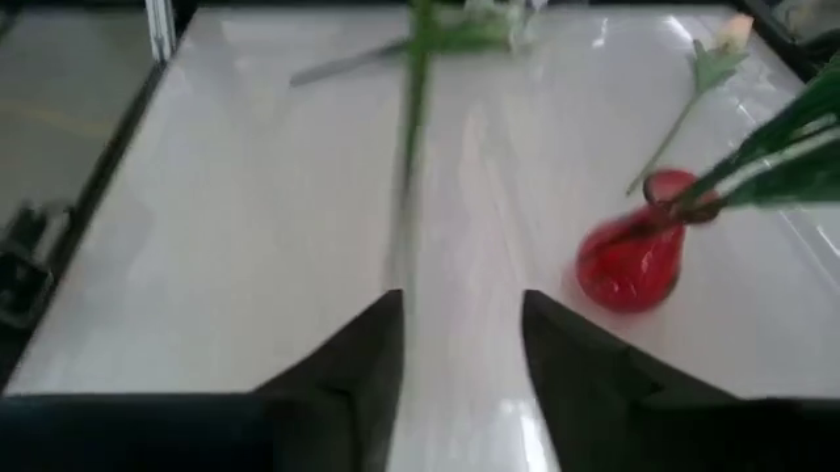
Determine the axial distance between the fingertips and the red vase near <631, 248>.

16.0 centimeters

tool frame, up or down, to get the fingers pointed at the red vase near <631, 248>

Down

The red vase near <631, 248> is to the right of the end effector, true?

Yes

